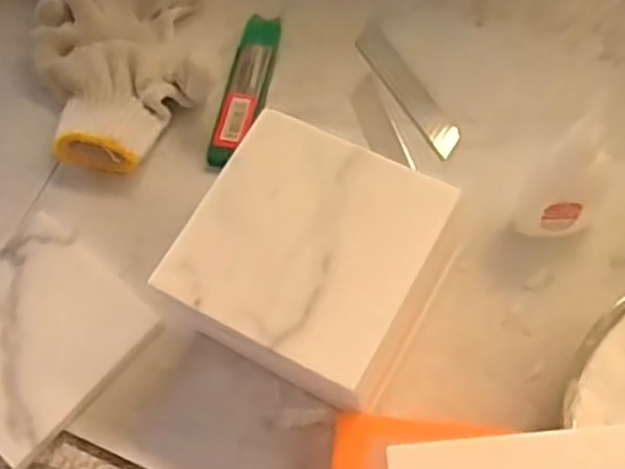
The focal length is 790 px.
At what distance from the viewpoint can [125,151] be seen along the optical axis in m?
0.440

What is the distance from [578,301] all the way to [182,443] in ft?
0.698

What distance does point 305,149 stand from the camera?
357 mm

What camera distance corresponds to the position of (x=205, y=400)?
0.395 meters

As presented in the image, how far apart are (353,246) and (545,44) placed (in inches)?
8.81

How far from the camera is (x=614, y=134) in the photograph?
0.437 metres

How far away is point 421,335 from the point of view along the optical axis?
1.294ft

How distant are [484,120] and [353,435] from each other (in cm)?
19.9

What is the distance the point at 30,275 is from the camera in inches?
16.70

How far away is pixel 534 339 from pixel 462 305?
39 mm

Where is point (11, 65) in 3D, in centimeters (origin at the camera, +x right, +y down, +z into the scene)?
(-19.1, -10.7, 49.5)

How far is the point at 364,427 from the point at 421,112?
19.3 centimetres

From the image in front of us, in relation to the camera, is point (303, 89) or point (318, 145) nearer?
point (318, 145)

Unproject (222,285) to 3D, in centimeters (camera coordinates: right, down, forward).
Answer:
(-3.8, 2.2, 33.3)

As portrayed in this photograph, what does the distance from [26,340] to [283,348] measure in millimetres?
165

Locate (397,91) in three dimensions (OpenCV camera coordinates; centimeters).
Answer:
(5.0, -8.5, 46.7)

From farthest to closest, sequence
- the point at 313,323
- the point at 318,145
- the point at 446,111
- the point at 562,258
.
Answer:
the point at 446,111 > the point at 562,258 > the point at 318,145 > the point at 313,323

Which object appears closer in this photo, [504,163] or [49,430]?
[49,430]

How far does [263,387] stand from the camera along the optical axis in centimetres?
39.4

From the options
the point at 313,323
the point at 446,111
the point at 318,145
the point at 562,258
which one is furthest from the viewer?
the point at 446,111

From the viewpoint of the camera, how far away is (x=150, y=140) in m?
0.455

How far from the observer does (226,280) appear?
0.333 m

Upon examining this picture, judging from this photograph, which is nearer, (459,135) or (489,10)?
(459,135)
